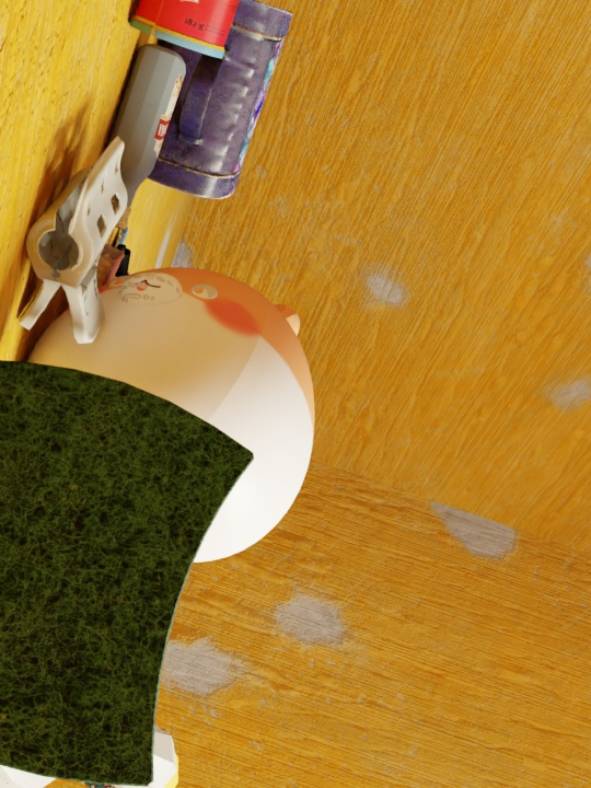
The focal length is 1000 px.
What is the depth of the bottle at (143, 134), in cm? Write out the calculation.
Endpoints: (175, 51), (120, 226)
True size ≈ 16.9 cm
Apparent size = √((175 - 120)² + (226 - 51)²) = 183 px
Distance = focal length · true size / apparent size = 1000 · 16.9 / 183 = 92.3 cm
